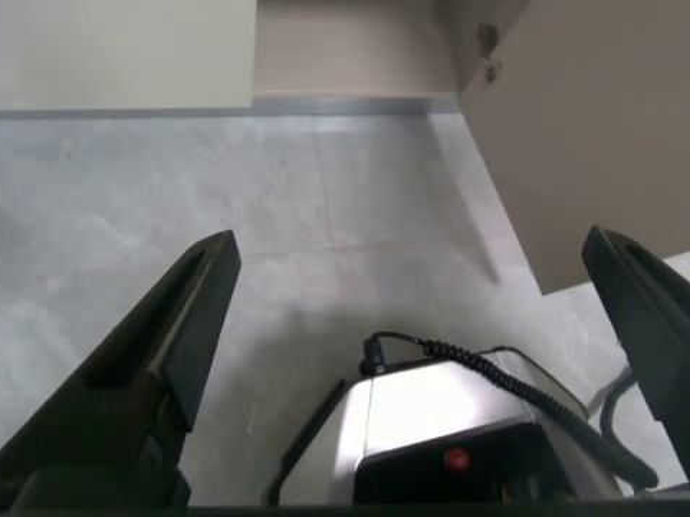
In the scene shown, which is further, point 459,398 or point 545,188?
point 545,188

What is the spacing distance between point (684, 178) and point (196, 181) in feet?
2.35

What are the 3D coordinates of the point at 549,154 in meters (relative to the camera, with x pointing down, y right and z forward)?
(-0.153, 0.299, 0.666)

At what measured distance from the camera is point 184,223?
80.5 centimetres

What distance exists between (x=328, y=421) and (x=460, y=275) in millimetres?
452

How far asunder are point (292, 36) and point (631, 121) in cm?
53.5

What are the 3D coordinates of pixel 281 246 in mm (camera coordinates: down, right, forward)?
(-21, -112, 832)

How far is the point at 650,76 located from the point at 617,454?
1.541ft

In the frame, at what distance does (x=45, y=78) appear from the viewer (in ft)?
2.05

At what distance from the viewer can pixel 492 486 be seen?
562mm

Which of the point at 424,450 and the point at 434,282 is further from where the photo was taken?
the point at 434,282

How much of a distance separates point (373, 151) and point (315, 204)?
163 millimetres

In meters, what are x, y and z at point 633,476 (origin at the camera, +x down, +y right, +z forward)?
(0.285, 0.376, 0.579)

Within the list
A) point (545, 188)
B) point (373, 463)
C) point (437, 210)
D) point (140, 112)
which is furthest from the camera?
point (437, 210)

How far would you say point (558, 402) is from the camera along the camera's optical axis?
0.59 metres

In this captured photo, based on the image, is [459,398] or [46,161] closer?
[459,398]

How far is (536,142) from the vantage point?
0.69 m

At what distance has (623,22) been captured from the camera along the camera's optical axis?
51.8 centimetres

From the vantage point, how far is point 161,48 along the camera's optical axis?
0.60m

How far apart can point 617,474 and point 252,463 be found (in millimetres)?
526

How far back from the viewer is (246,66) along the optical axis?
66.8 centimetres

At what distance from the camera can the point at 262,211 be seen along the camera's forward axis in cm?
84.0

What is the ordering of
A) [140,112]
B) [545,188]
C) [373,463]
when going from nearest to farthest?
[373,463], [545,188], [140,112]
